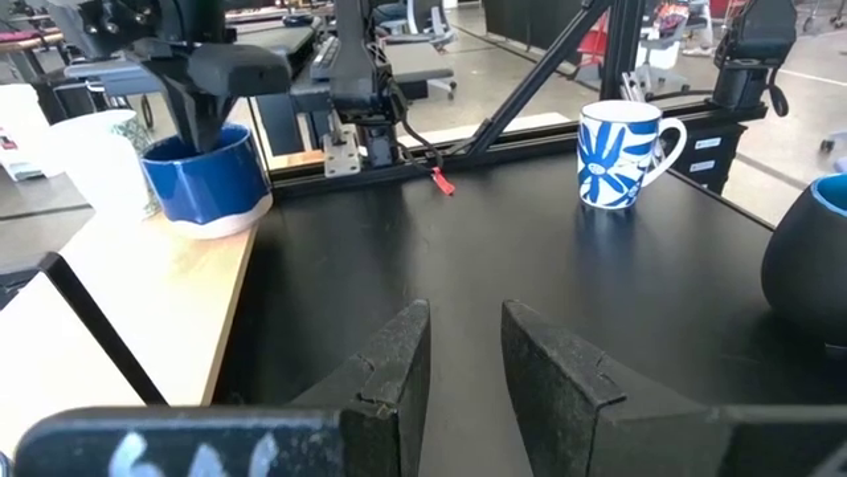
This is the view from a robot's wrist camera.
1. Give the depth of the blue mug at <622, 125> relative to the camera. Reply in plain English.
The distance between the lens and the blue mug at <622, 125> is 43.5 cm.
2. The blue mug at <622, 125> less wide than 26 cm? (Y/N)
Y
